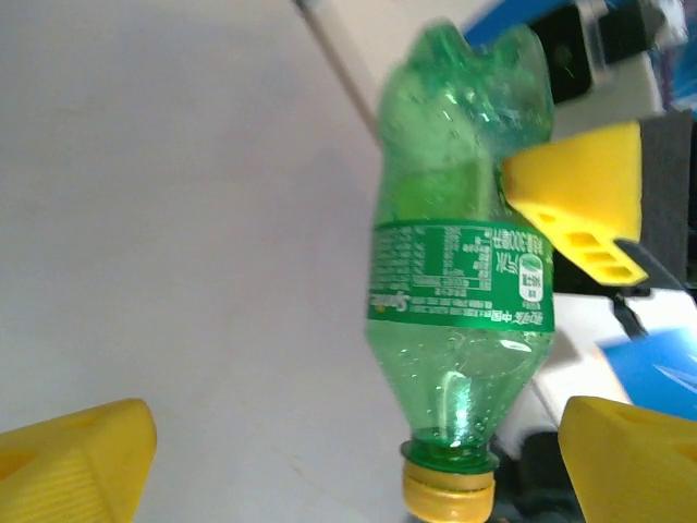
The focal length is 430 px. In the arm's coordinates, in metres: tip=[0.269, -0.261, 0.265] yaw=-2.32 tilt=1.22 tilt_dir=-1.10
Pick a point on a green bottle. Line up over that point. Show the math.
Green bottle: pixel (461, 309)
Where the gripper would land: (58, 514)
Offset right in the picture ≈ 0.029 m
Offset up in the picture ≈ 0.034 m
Picture right, in the arm's axes = (cos(yaw), sin(yaw)) = (cos(-2.32), sin(-2.32)) = (-0.681, -0.732)
Picture up, in the arm's axes = (-sin(yaw), cos(yaw)) = (0.732, -0.681)
Move = offset right · picture right + offset up · picture up = 0.029 · (-0.681, -0.732) + 0.034 · (0.732, -0.681) = (0.005, -0.044) m
Goal = tip + move = (0.269, -0.261) + (0.005, -0.044) = (0.274, -0.305) m
Distance to move = √(0.005² + (-0.044)²) = 0.044 m
Already lined up (within 0.02 m)? 0.044 ≥ 0.02, so no
